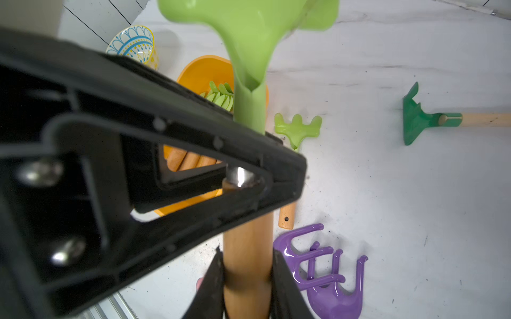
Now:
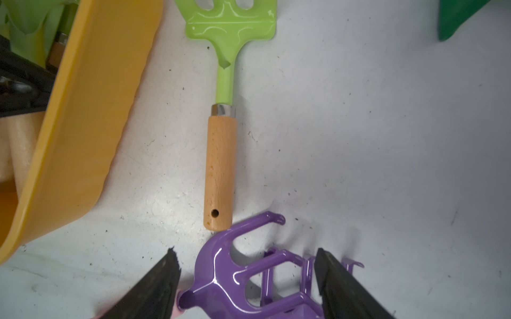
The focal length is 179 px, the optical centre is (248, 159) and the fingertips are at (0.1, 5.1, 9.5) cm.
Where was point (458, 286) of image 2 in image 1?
[434, 287]
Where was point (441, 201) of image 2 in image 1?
[416, 230]
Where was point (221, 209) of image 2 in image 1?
[289, 217]
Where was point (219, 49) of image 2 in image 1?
[290, 139]
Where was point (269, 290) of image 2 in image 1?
[312, 272]
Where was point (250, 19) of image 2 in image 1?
[307, 126]
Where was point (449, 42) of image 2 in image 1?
[410, 146]
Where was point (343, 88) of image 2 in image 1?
[355, 163]
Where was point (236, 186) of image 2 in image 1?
[295, 208]
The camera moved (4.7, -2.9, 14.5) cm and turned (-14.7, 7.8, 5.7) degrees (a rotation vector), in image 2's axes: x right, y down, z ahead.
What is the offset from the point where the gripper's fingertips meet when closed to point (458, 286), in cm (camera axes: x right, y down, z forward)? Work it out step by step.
In image 1: (434, 287)
Lens distortion: small
With the camera's turn undone = (434, 287) rotated by (14.7, -7.8, -5.7) degrees = (380, 204)
Disparity in y = 204 - 286 = -82 px
Pixels from centre = 204 - 159 = 45 px
Depth = (focal length * move down - pixels from centre * move ahead) / disparity = (179 * (-2.9) - 45 * 14.5) / (-82) = (-519.1 - 652.5) / (-82) = -1171.6 / (-82) = 14.3 cm
Right of the camera ≈ 16.8 cm
Down from the camera ≈ 9.5 cm
Offset = (right, down, depth) - fingertips = (16.8, 9.5, 14.3) - (0.1, 5.1, 9.5) = (16.7, 4.4, 4.8) cm
Between the fingers? no
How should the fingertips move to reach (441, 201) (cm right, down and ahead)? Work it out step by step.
In image 1: (416, 230)
Lens distortion: small
With the camera's turn undone = (416, 230) rotated by (14.7, -7.8, -5.7) degrees = (372, 163)
Disparity in x = 372 - 441 = -69 px
Pixels from centre = 372 - 248 = 124 px
Depth = (focal length * move right - pixels from centre * move ahead) / disparity = (179 * 4.7 - 124 * 14.5) / (-69) = (841.3 - 1798) / (-69) = -956.7 / (-69) = 13.9 cm
Right of the camera ≈ 15.1 cm
Down from the camera ≈ 3.0 cm
Offset = (right, down, depth) - fingertips = (15.1, 3.0, 13.9) - (0.1, 5.1, 9.5) = (15.0, -2.1, 4.4) cm
Between the fingers? no
